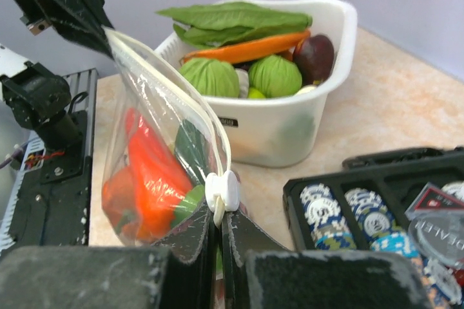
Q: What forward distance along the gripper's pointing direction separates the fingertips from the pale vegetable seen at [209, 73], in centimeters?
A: 25.4 centimeters.
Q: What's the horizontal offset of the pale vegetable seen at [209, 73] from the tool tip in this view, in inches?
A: Left: 0.8 inches.
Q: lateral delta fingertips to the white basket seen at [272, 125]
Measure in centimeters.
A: Right: 6.0 centimeters.
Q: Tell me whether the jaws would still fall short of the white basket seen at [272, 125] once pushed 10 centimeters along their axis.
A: Yes.
